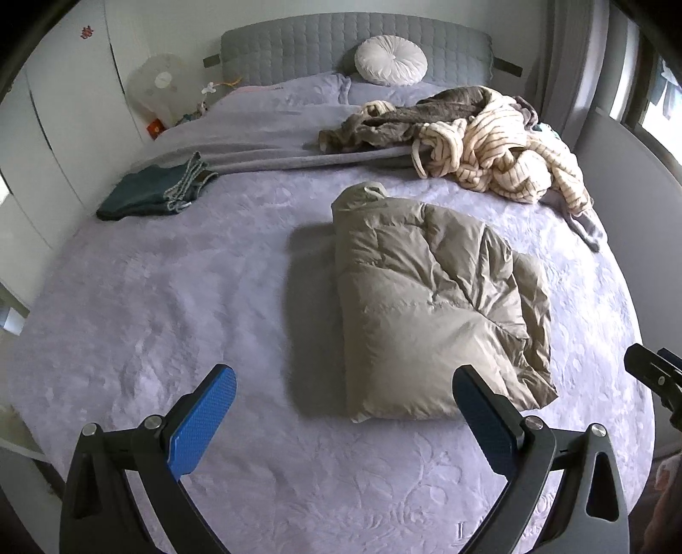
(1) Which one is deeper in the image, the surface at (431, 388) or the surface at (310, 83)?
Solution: the surface at (310, 83)
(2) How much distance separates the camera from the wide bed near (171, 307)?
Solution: roughly 15.9 inches
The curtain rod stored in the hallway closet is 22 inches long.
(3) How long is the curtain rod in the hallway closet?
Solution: 22 inches
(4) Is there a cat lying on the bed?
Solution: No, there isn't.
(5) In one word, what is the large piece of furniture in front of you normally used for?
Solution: Sleeping
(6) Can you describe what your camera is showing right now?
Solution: I see a wide bed with a folded puffy jacket in the middle, a dark green folded cloth on the left, a heap of clothes and a round cushion near the grey headboard, and gripper fingers at the bottom.
